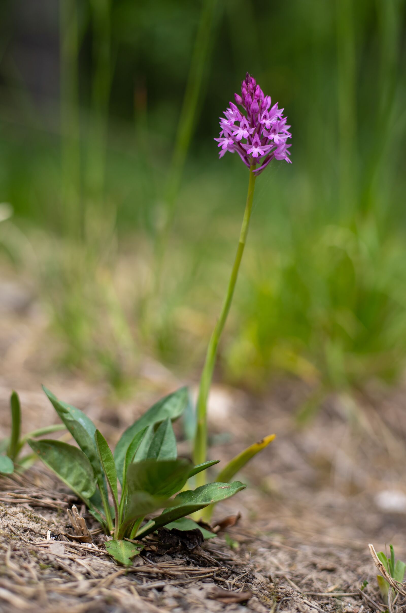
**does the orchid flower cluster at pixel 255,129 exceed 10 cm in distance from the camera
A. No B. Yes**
B

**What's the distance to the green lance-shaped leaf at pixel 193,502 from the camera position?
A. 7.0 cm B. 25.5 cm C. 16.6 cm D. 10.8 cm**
B

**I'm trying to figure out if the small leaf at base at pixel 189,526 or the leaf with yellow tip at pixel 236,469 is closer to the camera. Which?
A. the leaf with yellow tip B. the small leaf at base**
B

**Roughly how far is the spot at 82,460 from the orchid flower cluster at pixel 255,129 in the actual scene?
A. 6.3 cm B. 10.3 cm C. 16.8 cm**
C

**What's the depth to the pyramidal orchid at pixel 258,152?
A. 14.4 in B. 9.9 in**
B

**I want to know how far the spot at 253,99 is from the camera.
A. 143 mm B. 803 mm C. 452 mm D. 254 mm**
D

